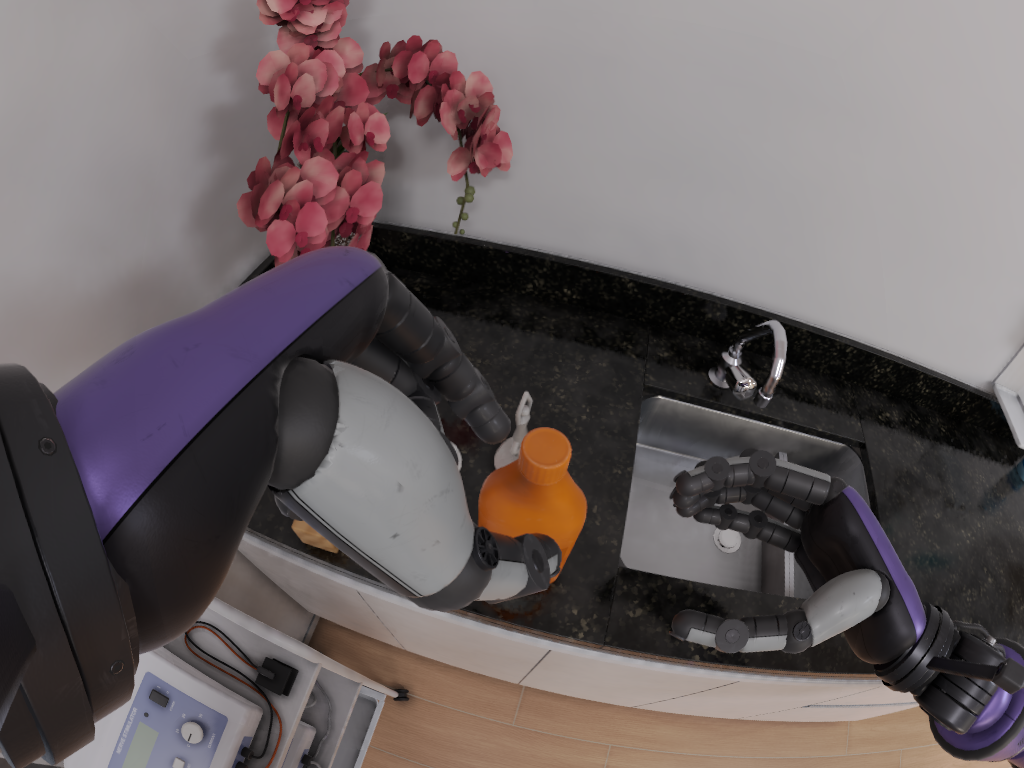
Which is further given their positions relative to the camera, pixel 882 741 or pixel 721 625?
pixel 882 741

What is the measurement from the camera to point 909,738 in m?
1.000

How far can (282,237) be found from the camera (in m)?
0.414

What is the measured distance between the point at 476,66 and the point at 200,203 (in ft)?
1.495

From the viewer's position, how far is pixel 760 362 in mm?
806

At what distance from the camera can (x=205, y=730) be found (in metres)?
0.415

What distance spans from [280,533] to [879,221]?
0.985 m

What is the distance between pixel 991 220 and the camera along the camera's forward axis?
0.475 m

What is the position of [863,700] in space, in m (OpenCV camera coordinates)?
(0.803, 0.723, 0.716)

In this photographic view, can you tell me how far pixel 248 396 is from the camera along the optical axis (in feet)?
0.330

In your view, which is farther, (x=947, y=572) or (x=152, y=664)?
(x=947, y=572)

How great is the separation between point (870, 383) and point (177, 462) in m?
1.050

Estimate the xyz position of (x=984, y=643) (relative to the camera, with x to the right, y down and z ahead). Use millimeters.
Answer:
(435, 239, 238)

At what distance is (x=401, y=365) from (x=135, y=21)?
1.893 feet

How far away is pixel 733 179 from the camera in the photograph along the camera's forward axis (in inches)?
24.49

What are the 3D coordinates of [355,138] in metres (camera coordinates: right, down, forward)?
(-0.179, -0.281, 0.480)

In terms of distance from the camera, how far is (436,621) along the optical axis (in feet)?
2.373

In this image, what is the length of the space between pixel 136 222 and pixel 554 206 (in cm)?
62.9

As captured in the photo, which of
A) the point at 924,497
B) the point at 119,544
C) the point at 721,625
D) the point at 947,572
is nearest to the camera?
the point at 119,544

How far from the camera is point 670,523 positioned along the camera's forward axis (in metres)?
0.762

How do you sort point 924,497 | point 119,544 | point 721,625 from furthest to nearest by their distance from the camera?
1. point 924,497
2. point 721,625
3. point 119,544

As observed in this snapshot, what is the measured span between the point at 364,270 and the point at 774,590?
75.7cm

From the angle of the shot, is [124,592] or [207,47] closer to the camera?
[124,592]
